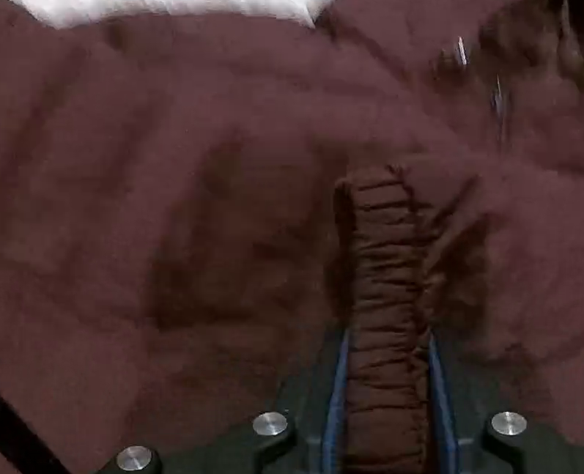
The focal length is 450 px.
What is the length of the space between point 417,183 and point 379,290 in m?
0.035

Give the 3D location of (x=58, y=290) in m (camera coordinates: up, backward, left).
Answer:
(-0.018, -0.136, 0.079)

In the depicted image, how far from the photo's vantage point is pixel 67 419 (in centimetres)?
12.1

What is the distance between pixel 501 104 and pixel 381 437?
0.621 ft

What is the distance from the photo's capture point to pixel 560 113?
0.202 meters

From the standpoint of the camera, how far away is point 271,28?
0.724 ft

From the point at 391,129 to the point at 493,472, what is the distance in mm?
143

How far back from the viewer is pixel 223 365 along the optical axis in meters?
0.135

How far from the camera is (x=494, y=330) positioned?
0.431 ft

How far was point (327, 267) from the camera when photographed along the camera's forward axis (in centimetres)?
14.9

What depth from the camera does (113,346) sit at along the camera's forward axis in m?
0.133

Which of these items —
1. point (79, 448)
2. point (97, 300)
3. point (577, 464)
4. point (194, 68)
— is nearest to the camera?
point (577, 464)

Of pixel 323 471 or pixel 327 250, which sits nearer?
pixel 323 471

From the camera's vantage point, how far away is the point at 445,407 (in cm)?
8.0

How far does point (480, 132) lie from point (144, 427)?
194 millimetres

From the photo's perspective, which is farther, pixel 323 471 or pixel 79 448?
pixel 79 448

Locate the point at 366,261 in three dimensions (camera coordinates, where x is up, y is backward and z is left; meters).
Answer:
(-0.007, -0.120, -0.020)
